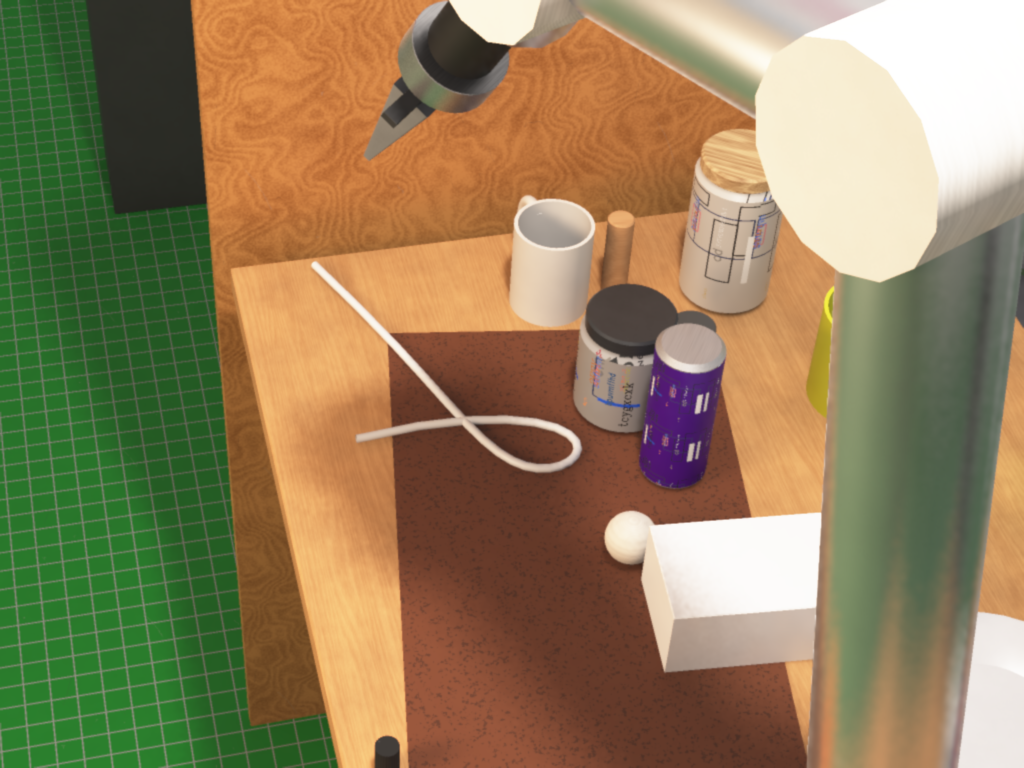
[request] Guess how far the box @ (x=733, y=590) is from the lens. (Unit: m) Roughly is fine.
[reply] Looks like 1.3 metres.
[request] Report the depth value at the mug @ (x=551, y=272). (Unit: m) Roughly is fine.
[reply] The camera is 1.6 metres from the mug @ (x=551, y=272).
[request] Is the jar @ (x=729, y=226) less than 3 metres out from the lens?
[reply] Yes.
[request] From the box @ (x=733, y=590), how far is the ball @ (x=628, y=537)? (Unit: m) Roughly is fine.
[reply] Roughly 0.1 metres in a straight line.
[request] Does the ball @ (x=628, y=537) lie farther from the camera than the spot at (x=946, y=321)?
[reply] Yes.
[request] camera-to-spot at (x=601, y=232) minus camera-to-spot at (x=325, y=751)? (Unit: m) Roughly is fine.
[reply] I'd say -0.5 metres.
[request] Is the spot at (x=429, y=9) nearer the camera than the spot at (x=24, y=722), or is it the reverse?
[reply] The spot at (x=429, y=9) is the nearer one.
